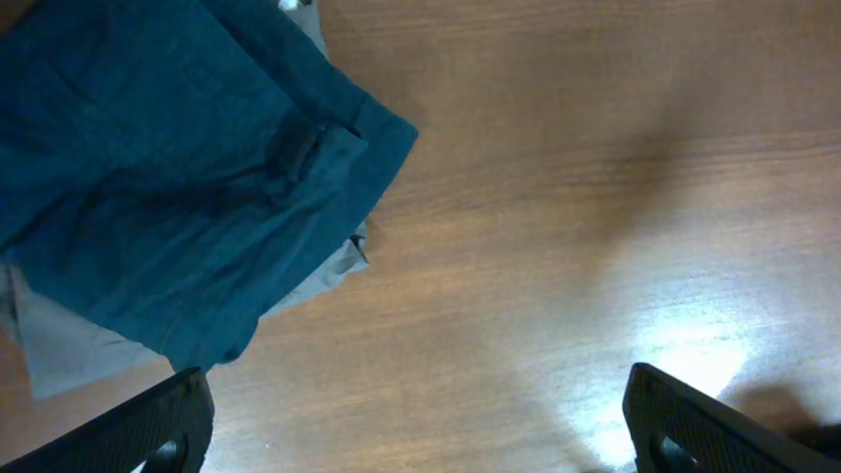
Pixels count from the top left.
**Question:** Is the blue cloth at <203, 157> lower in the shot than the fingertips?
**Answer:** No.

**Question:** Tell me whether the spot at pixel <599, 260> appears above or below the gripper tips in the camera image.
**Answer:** The spot at pixel <599, 260> appears above the gripper tips in the camera image.

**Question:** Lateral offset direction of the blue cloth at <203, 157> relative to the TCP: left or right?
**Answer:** Going by the photo, left.

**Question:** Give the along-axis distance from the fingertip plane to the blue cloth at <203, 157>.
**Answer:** Roughly 22.6 centimetres.

